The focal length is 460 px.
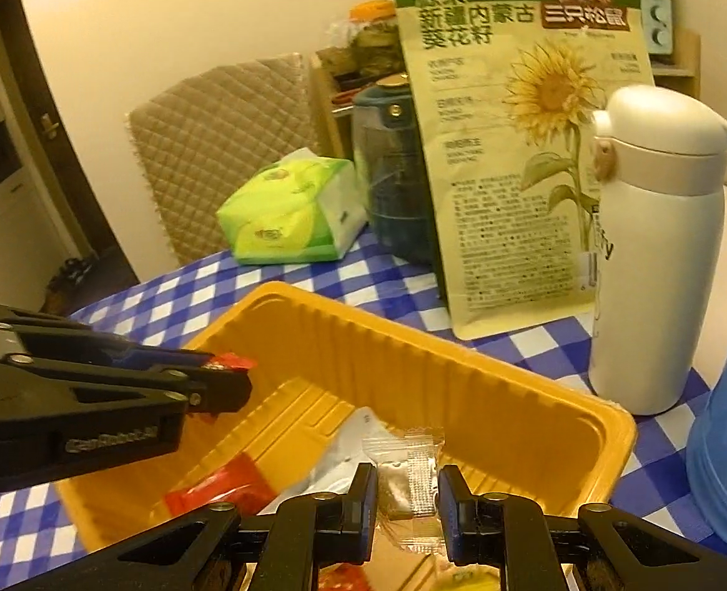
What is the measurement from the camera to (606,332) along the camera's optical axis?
237 mm

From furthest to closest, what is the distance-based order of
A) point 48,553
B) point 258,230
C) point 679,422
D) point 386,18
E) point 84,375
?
point 386,18 > point 258,230 > point 48,553 > point 679,422 > point 84,375

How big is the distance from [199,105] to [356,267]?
738 mm

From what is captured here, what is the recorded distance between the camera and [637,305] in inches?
8.20

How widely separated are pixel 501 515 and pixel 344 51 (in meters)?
1.166

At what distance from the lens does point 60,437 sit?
95mm

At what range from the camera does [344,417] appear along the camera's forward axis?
306 millimetres

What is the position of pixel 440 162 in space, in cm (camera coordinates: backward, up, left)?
(-30.4, 9.0, -5.0)

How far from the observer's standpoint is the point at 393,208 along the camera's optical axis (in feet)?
1.299

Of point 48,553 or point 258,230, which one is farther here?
point 258,230

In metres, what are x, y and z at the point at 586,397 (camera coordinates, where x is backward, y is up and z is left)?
(-0.191, -0.044, -0.101)

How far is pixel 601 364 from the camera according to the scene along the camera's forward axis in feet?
0.829

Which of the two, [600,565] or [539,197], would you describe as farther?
[539,197]

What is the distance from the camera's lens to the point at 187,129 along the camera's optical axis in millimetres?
974

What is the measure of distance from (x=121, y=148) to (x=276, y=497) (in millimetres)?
1257

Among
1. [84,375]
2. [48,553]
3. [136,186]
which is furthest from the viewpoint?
[136,186]

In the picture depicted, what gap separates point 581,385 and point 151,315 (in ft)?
1.466

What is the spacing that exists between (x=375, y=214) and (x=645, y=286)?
0.261 m

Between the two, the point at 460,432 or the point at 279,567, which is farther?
the point at 460,432

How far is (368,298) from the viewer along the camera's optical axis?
409mm

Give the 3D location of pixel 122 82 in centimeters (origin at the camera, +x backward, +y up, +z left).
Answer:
(-107.9, 61.0, 67.1)

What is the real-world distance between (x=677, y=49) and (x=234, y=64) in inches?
42.03

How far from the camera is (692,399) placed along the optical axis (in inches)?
9.59
